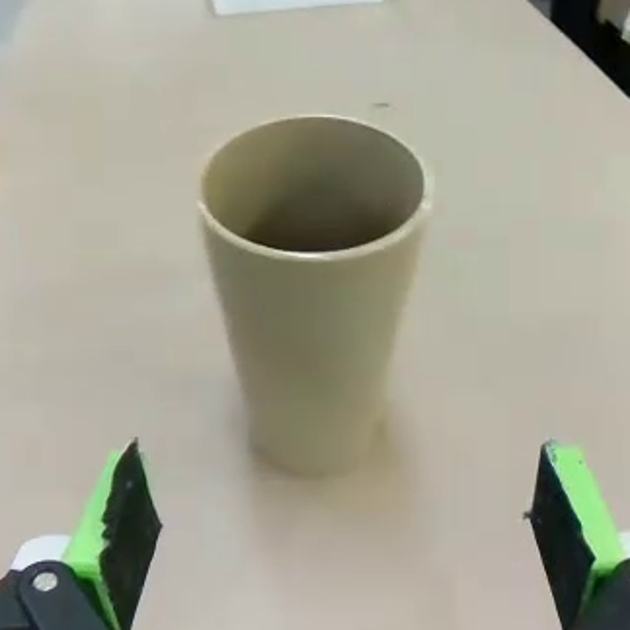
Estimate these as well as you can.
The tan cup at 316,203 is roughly seventy-one millimetres across.
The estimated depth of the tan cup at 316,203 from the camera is three hundred eight millimetres.
